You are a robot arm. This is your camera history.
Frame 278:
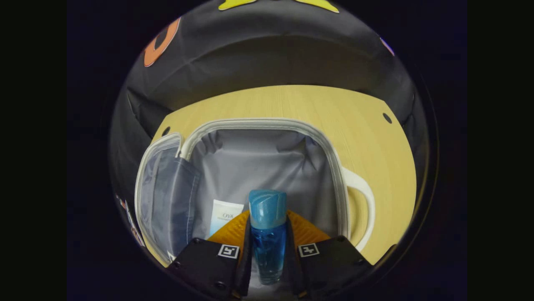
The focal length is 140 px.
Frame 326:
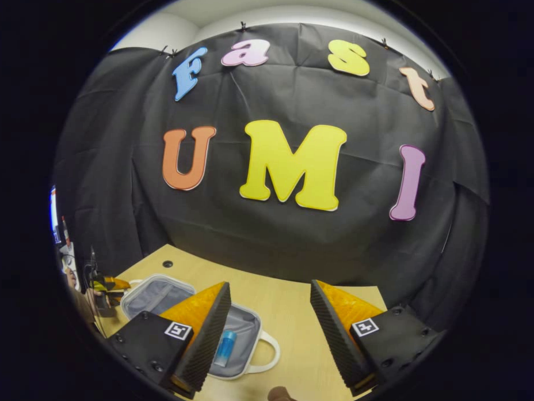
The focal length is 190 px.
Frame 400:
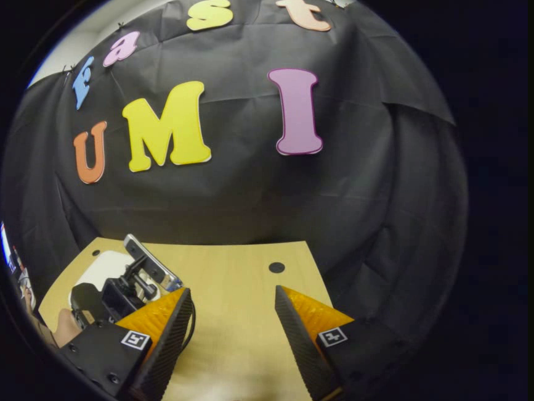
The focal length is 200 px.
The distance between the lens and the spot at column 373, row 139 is 25 inches.
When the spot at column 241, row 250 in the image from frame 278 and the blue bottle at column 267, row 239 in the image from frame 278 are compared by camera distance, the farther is the blue bottle at column 267, row 239 in the image from frame 278.
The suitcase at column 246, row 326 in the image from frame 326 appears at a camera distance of 17 inches.
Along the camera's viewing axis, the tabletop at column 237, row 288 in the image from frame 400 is 21 inches out.
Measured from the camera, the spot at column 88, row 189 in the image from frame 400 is 24 inches away.
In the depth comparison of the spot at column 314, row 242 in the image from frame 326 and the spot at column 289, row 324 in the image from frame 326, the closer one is the spot at column 289, row 324 in the image from frame 326.
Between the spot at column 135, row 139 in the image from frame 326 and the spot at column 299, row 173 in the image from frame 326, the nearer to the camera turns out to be the spot at column 299, row 173 in the image from frame 326.
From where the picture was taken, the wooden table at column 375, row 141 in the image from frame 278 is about 9 inches away.
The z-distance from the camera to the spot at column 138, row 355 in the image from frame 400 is 2 inches.
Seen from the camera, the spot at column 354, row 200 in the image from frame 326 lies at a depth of 23 inches.
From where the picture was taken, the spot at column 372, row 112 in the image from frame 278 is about 11 inches away.
